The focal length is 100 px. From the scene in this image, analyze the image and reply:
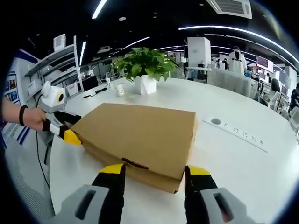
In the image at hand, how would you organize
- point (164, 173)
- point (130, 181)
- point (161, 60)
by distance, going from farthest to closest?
point (161, 60) > point (130, 181) > point (164, 173)

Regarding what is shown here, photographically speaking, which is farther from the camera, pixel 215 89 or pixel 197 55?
pixel 197 55

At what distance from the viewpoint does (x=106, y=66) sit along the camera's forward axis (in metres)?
5.267

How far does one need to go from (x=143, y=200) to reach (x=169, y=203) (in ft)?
0.156

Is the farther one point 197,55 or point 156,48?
point 156,48

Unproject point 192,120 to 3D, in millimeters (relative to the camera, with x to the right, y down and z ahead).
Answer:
(70, 0, 171)

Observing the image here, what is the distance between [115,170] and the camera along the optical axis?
0.089 metres

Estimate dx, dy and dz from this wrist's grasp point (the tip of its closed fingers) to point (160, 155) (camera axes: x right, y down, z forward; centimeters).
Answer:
(-0.3, -1.1, -1.0)

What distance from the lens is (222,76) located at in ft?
2.372

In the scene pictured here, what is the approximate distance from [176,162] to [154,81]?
567mm

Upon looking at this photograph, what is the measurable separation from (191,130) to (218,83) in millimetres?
965

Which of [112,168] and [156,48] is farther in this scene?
[156,48]

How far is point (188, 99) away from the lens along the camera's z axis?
0.495 meters

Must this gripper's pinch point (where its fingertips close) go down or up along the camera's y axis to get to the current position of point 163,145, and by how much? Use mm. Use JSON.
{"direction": "up", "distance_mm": 22}

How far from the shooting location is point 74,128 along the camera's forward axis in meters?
0.196

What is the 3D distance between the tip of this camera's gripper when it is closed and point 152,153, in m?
0.020

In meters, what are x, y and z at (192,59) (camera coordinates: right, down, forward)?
(2.057, -3.295, 4.302)

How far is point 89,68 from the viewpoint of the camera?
4.593 m

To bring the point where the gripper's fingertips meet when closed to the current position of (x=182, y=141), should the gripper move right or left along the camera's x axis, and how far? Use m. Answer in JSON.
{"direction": "right", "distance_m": 0.028}

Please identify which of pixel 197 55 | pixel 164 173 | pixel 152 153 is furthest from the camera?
pixel 197 55

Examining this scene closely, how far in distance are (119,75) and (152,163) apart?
646.7 cm

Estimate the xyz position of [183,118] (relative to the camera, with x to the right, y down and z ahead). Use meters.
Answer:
(0.053, -0.003, 0.175)

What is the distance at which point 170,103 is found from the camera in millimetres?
469

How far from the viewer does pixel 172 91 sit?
2.044ft

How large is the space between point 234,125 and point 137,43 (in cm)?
668.7

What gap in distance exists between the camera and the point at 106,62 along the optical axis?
202.22 inches

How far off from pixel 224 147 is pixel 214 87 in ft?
2.311
